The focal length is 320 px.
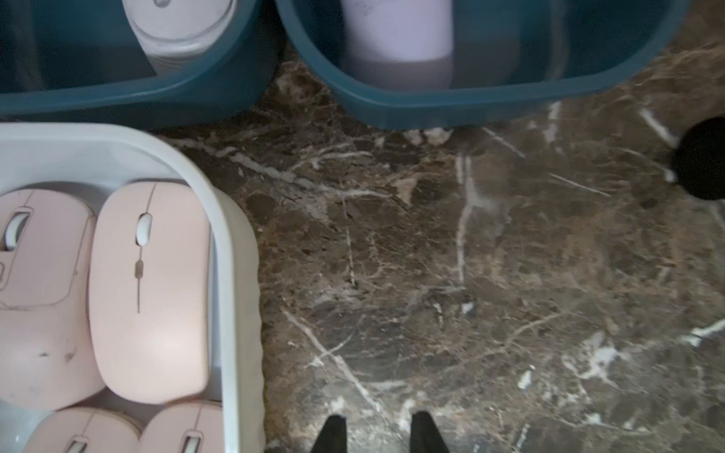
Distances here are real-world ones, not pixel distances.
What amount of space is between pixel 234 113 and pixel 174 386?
0.137 meters

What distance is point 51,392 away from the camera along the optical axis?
160 millimetres

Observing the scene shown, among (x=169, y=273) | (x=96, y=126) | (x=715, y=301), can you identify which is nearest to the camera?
(x=96, y=126)

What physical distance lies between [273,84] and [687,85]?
247 mm

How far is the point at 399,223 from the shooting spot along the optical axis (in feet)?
0.620

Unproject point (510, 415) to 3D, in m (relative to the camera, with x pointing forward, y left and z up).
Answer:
(0.184, -0.090, -0.107)

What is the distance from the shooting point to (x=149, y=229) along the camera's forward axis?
0.539 ft

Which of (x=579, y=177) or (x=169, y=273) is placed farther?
(x=579, y=177)

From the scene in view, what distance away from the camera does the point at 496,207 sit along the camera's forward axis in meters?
0.188

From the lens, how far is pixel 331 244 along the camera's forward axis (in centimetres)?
18.9

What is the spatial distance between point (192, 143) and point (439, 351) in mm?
183

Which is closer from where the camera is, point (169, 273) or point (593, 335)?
point (169, 273)

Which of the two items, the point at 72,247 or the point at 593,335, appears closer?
the point at 72,247

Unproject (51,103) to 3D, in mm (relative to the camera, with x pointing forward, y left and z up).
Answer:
(129, 116, 43)

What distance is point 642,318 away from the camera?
184mm

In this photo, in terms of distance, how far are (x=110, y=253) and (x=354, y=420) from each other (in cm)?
15.4

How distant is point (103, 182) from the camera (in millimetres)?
181

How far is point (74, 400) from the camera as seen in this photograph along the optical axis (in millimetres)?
168

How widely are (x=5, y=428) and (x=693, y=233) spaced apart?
409mm

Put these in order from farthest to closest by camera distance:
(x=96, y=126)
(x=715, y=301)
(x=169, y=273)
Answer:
(x=715, y=301) > (x=169, y=273) > (x=96, y=126)

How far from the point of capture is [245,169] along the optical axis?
19.2 cm

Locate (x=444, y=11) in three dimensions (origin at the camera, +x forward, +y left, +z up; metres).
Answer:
(0.161, -0.040, 0.097)

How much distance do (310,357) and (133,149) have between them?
0.128m
